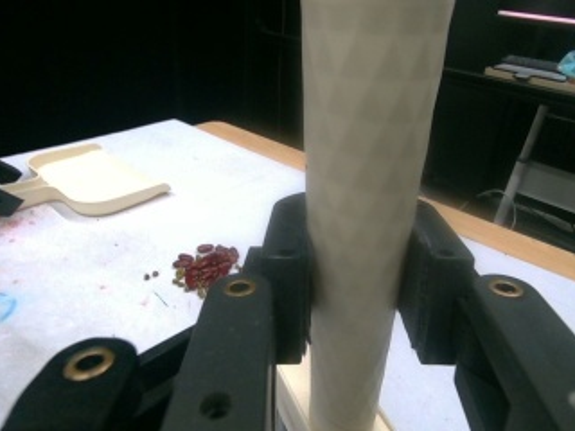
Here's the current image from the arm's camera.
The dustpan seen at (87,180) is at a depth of 51 cm.
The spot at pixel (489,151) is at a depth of 161 cm.
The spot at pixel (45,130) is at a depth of 121 cm.
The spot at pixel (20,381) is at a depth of 27 cm.
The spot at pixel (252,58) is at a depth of 155 cm.
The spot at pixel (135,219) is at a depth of 44 cm.
